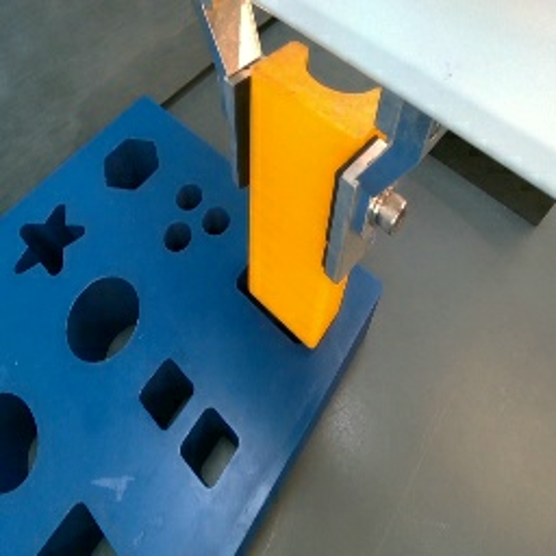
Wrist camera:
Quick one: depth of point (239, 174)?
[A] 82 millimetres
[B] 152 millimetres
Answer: [B]
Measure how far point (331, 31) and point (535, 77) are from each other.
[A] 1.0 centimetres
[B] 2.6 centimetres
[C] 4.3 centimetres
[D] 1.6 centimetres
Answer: [C]
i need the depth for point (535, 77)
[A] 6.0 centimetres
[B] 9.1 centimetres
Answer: [A]
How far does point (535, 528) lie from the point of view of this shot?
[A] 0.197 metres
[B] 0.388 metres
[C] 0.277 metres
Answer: [A]
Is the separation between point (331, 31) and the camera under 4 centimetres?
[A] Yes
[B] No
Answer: [B]
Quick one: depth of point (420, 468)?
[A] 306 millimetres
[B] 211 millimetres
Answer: [B]
